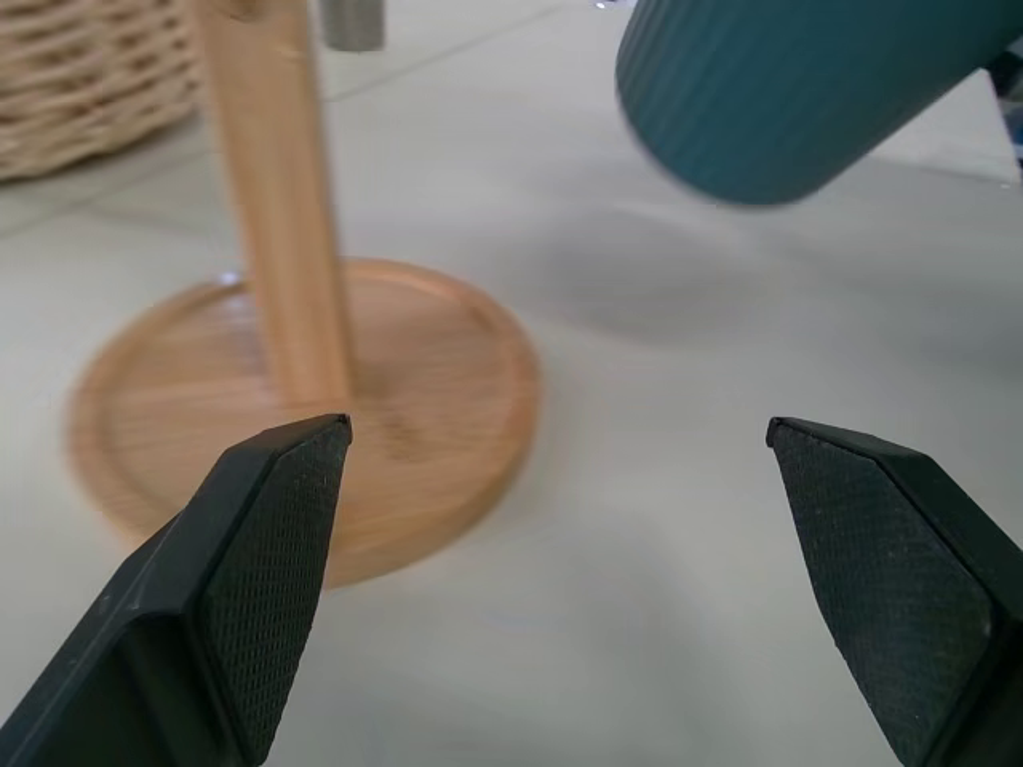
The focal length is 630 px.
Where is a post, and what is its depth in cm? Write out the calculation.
Pixel: (282, 242)
Edge pixels: (235, 206), (331, 190)
Apparent span = √((331 − 235)² + (206 − 190)²) = 97 px
True span ≈ 2.1 cm
Distance = focal length × true span ÷ apparent span = 630 × 2.1 ÷ 97 = 13.6 cm
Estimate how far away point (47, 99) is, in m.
0.257
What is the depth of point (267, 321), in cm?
16.1
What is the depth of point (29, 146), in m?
0.260
